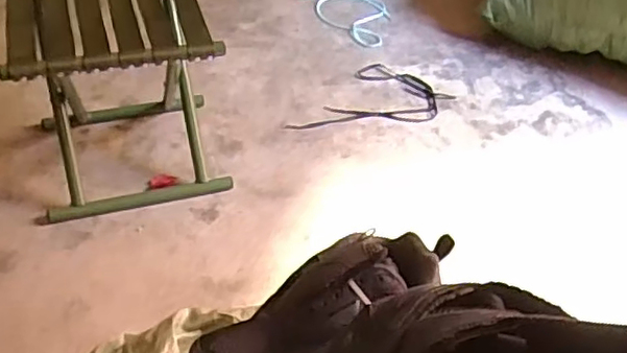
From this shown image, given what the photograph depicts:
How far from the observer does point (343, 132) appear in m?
1.30

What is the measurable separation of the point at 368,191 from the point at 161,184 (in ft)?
1.22

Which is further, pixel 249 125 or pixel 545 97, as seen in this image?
pixel 545 97

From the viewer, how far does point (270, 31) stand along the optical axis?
156.3 cm

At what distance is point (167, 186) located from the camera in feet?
3.78

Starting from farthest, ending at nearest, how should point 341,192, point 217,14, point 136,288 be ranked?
1. point 217,14
2. point 341,192
3. point 136,288

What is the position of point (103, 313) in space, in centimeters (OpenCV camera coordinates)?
(-30.9, 20.3, 96.8)

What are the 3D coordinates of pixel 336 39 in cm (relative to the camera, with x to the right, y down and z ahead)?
(5.6, -32.9, 155.0)

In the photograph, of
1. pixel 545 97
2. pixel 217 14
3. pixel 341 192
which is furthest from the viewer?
pixel 217 14

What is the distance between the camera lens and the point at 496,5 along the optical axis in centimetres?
151.4

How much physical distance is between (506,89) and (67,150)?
3.044ft

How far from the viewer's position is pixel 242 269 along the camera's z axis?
102.9 cm

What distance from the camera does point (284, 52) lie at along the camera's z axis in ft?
4.92

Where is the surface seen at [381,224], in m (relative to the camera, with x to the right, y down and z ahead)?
(0.117, 0.082, 1.108)

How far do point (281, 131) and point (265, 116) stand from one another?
53mm

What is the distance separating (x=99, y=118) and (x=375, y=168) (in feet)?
1.80

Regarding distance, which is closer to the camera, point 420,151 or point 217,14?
point 420,151

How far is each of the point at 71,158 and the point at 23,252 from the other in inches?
6.62

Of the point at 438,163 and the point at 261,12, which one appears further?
the point at 261,12

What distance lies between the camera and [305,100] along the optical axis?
4.479 ft

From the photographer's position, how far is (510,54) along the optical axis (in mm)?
1541

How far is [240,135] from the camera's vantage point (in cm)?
127.3

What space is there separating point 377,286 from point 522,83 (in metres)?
1.06
